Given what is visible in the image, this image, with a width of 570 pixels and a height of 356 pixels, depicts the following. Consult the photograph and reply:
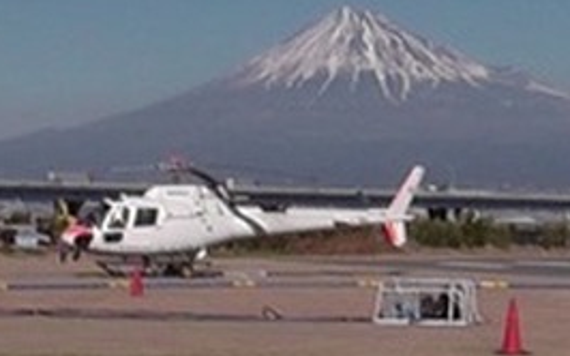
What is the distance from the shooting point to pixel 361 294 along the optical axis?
38.9m

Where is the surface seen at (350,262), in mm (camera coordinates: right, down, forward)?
(2350, 3050, 63410)

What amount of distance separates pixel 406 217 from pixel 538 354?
32457 mm

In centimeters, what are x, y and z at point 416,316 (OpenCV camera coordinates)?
(219, 230, 2923)

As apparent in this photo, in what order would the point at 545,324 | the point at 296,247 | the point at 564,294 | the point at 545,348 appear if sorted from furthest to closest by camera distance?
the point at 296,247 → the point at 564,294 → the point at 545,324 → the point at 545,348

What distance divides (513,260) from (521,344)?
43.8 metres

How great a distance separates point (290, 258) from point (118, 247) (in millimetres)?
23605

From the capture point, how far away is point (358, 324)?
93.9 ft

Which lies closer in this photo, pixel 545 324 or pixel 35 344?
pixel 35 344

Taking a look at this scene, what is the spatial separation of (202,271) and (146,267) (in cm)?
297

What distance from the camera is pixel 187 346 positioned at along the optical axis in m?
24.1

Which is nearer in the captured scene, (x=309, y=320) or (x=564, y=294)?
(x=309, y=320)

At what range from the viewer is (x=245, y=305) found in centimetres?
3385

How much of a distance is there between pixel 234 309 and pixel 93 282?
11.2 meters

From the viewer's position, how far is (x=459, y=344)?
973 inches

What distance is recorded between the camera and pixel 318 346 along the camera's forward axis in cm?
2420

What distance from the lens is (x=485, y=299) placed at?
37287 millimetres

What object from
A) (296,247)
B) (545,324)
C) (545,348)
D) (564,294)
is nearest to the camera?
(545,348)

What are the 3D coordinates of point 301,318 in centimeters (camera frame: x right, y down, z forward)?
(27, 241, 3021)

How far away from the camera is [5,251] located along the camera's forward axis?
7126 centimetres

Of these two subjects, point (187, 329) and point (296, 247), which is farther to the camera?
point (296, 247)

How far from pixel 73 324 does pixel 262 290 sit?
1191 cm

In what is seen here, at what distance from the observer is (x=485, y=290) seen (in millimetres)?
40921
